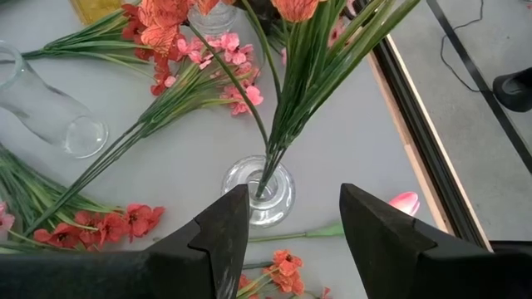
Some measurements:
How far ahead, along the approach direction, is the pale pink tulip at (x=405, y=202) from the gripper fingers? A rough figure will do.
19 cm.
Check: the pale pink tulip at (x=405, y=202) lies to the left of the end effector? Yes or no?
No.
